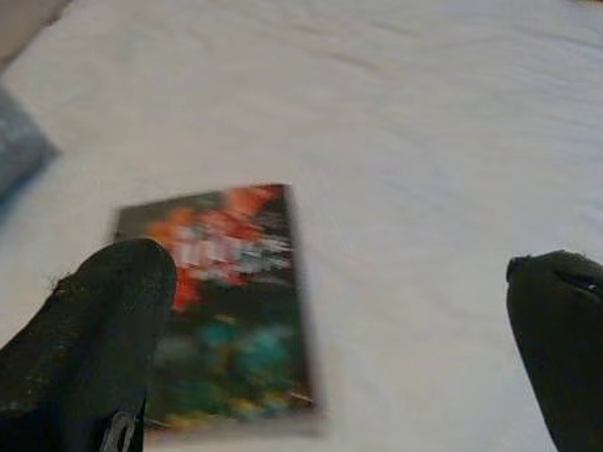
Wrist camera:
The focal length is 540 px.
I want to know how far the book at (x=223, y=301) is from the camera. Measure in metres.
It's 0.356 metres away.
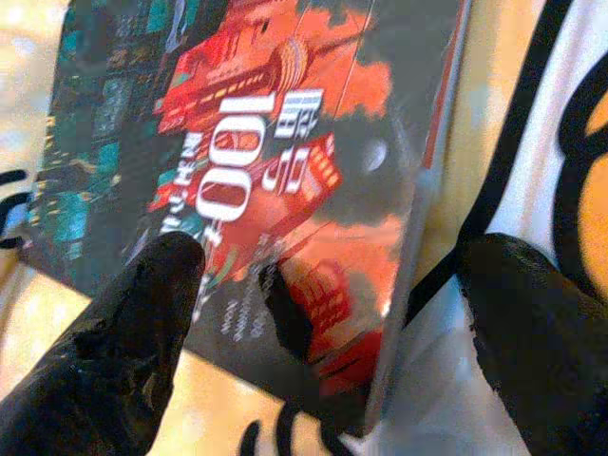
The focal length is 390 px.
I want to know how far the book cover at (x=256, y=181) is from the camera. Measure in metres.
It's 0.120 metres away.
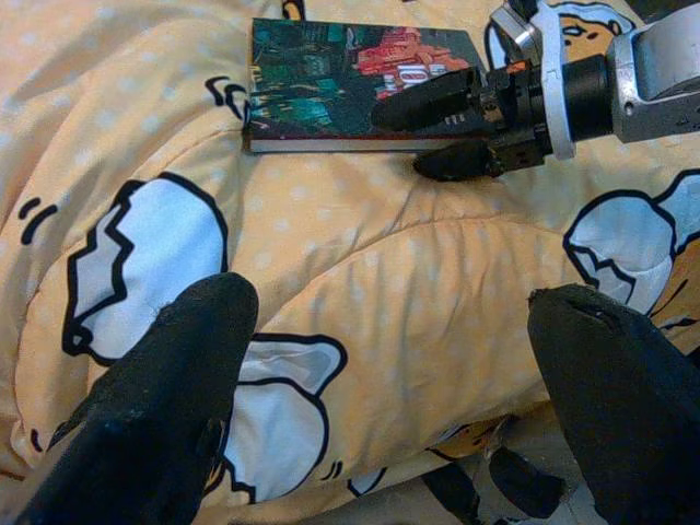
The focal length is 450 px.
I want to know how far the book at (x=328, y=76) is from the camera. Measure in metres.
It's 0.363 metres away.
